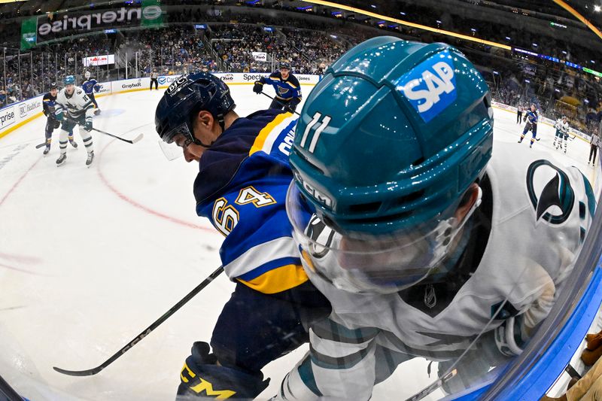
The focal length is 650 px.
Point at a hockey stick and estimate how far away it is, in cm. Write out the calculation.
Location: (144, 331)
Edge pixels: (68, 375), (222, 271)
Size in pixels = √((222 − 68)² + (375 − 271)²) = 186 px
Actual size ≈ 64.4 cm
Depth = focal length × actual size / size in pixels = 650 × 64.4 / 186 = 225.1 cm
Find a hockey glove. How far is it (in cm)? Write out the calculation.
Location: (216, 378)
Edge pixels: (182, 371), (264, 389)
Size in pixels = √((264 − 182)² + (389 − 371)²) = 84 px
Actual size ≈ 23.3 cm
Depth = focal length × actual size / size in pixels = 650 × 23.3 / 84 = 180.3 cm
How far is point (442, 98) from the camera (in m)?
1.459
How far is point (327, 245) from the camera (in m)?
1.603
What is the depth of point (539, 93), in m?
1.655
